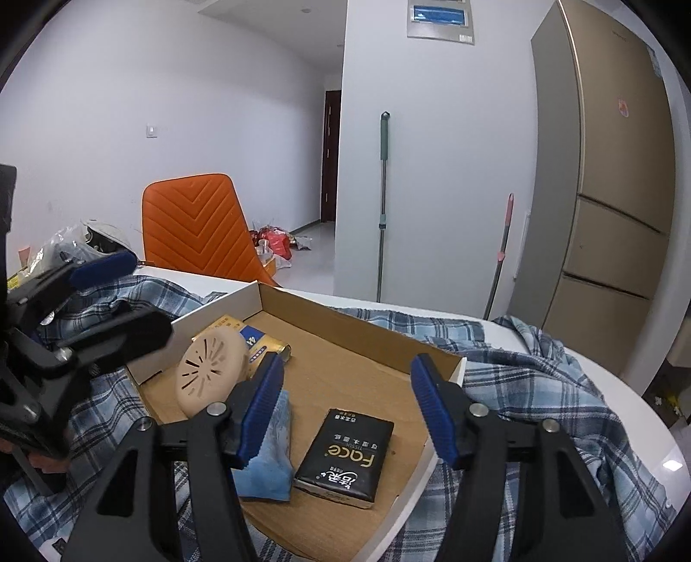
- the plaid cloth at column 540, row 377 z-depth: 16.7 cm
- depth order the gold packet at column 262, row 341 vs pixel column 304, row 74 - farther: Pixel column 304, row 74
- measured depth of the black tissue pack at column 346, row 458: 13.8 cm
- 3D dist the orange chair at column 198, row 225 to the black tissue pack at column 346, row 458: 87.4 cm
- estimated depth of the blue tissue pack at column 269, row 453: 12.7 cm
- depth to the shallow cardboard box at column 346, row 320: 25.1 cm
